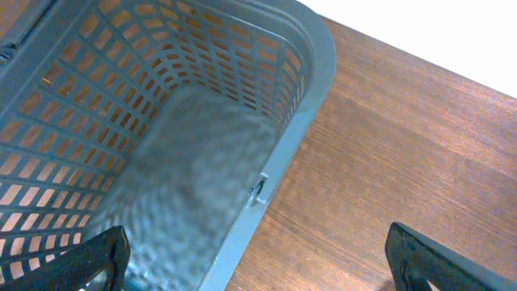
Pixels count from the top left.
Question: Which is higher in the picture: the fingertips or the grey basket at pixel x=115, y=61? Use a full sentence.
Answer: In the picture, the grey basket at pixel x=115, y=61 appears higher than the fingertips.

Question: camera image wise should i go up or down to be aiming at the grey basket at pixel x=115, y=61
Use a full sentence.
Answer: From the wrist cam's viewpoint, getting the tool on the grey basket means going up.

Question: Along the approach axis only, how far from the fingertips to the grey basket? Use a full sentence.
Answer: In the gripper's forward direction, the gap from the tips to the grey basket measures 11.2 inches.

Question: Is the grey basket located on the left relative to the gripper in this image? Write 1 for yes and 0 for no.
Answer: 1

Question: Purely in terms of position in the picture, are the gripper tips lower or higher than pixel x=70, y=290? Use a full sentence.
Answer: In the picture, the gripper tips appear higher than pixel x=70, y=290.

